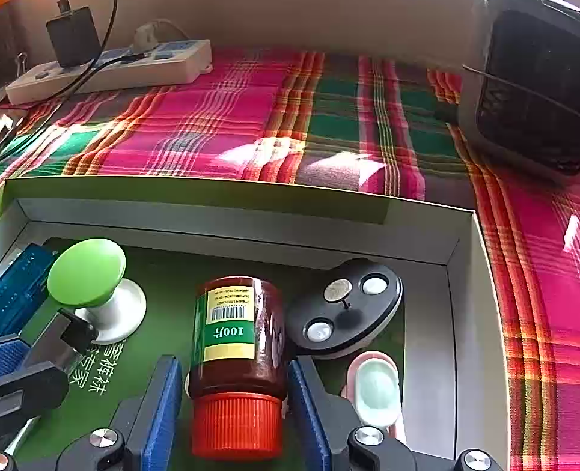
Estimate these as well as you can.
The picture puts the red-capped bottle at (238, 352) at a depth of 10.2 cm.
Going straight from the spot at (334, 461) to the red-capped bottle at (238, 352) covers 4.3 cm.
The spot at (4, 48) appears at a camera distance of 41.1 cm.
